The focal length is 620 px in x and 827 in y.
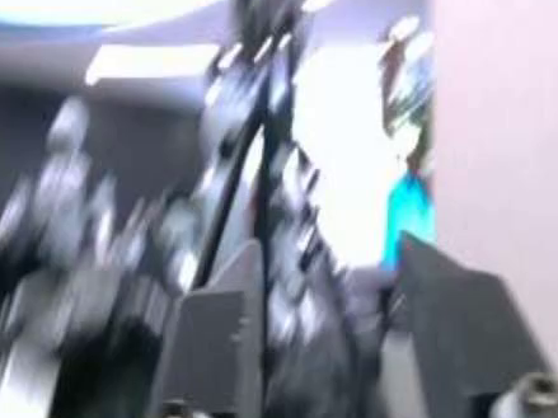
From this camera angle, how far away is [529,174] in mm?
689

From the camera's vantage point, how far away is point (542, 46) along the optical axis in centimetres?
68.1

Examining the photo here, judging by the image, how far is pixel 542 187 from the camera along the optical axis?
67.0 centimetres

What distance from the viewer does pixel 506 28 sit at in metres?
0.734
